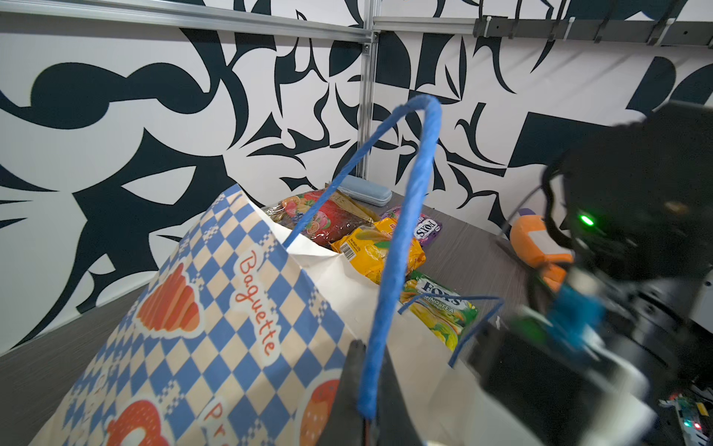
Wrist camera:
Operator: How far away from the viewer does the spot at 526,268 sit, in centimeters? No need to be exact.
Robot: 58
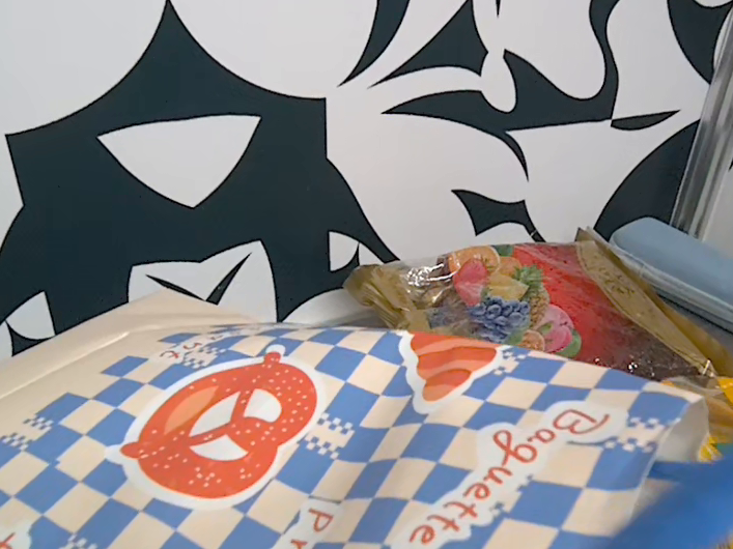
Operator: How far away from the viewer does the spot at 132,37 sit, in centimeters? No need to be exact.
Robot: 49
